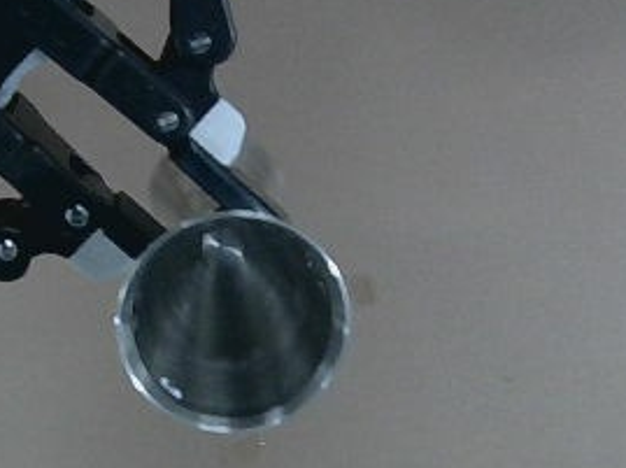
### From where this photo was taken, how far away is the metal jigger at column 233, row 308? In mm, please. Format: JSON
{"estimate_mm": 222}

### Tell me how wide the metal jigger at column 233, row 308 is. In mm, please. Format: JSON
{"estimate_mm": 46}

